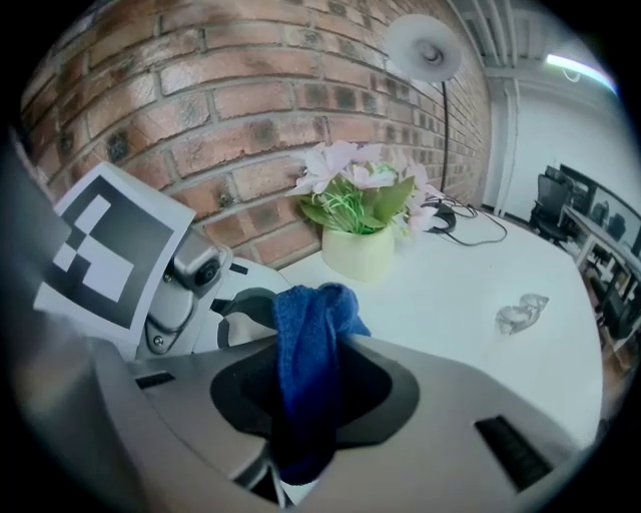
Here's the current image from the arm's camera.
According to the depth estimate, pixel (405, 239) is 12 inches from the camera.
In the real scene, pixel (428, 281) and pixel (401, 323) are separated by 4 inches, point to point.
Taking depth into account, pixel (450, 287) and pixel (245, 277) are 11 inches apart.
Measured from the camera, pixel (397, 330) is 6 inches away.
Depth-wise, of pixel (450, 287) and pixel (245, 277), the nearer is pixel (245, 277).
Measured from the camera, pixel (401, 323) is 6 inches away.
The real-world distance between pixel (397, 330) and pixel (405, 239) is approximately 9 inches.
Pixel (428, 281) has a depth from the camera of 8 inches.
